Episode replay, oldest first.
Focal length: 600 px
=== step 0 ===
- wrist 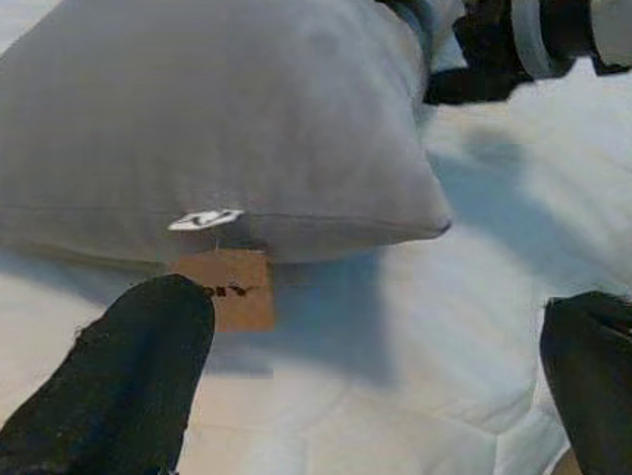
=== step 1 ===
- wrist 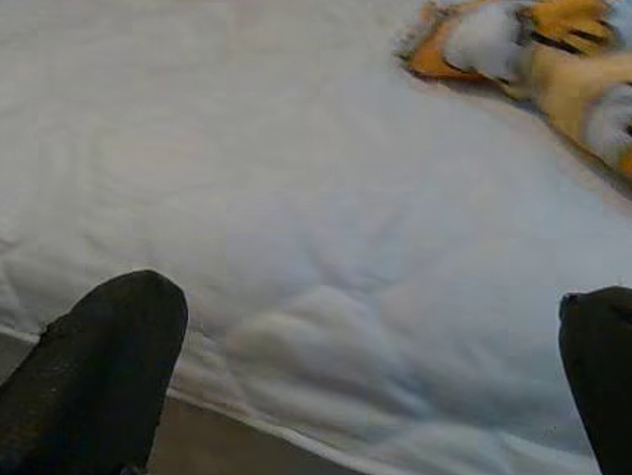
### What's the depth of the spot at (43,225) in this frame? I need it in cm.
42.5

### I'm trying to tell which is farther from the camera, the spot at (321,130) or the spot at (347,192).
spot at (321,130)

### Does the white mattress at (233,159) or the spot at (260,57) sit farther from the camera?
spot at (260,57)

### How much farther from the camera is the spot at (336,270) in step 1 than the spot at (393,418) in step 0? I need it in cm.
7.1

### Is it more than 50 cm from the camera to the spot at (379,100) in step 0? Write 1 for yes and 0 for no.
0

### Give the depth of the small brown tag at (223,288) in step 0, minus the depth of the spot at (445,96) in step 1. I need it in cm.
-22.5

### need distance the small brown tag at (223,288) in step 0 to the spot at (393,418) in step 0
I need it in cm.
10.6

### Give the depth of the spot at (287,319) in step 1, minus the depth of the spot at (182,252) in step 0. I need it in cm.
9.8

